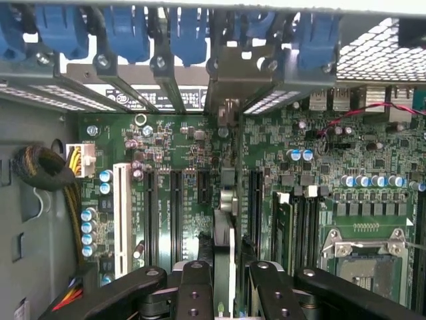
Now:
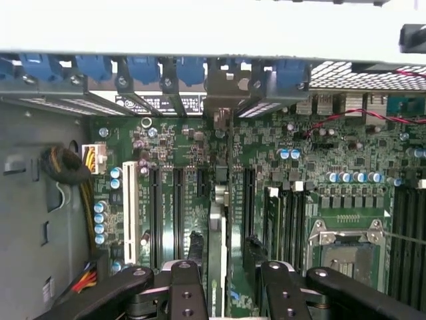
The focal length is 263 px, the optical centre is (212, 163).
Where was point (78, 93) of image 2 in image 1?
[46, 75]
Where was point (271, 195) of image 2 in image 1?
[282, 201]
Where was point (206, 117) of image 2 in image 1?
[207, 113]
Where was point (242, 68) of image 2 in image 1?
[254, 44]
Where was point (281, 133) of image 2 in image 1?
[291, 132]
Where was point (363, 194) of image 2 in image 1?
[383, 200]
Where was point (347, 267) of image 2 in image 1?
[365, 281]
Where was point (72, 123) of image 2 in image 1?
[55, 119]
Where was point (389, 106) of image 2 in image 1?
[415, 101]
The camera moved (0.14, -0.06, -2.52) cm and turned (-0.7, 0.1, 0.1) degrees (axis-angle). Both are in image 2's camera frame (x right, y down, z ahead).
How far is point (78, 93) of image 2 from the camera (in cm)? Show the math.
Match in image 1: (46, 75)
Lens distortion: small
With the camera's turn undone = (46, 75) rotated by (0.7, -0.1, -0.1) degrees = (45, 72)
Disparity in x = 45 - 78 = -33 px
Pixels from centre = 45 - 212 = -167 px
Depth = (focal length * move right - pixels from centre * move ahead) / disparity = (263 * 0.14 - (-167) * (-2.52)) / (-33) = (36.82 - 420.84) / (-33) = -384.02 / (-33) = 11.6 cm
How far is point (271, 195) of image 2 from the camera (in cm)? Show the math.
Match in image 1: (282, 201)
Lens distortion: small
With the camera's turn undone = (282, 201) rotated by (0.7, -0.1, -0.1) degrees = (281, 198)
Disparity in x = 281 - 271 = 10 px
Pixels from centre = 281 - 212 = 69 px
Depth = (focal length * move right - pixels from centre * move ahead) / disparity = (263 * 0.14 - 69 * (-2.52)) / 10 = (36.82 - (-173.88)) / 10 = 210.7 / 10 = 21.1 cm
